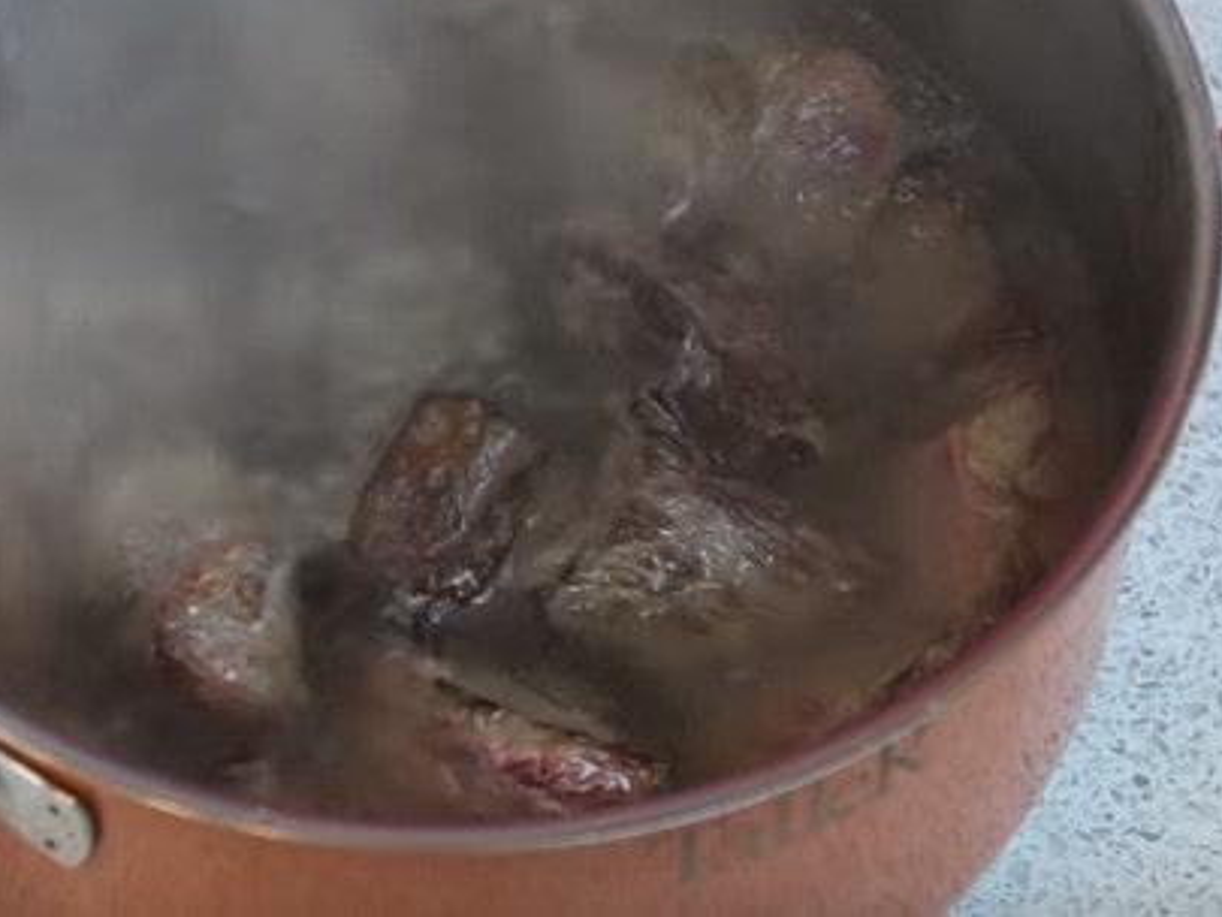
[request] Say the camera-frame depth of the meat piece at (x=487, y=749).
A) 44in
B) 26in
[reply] B
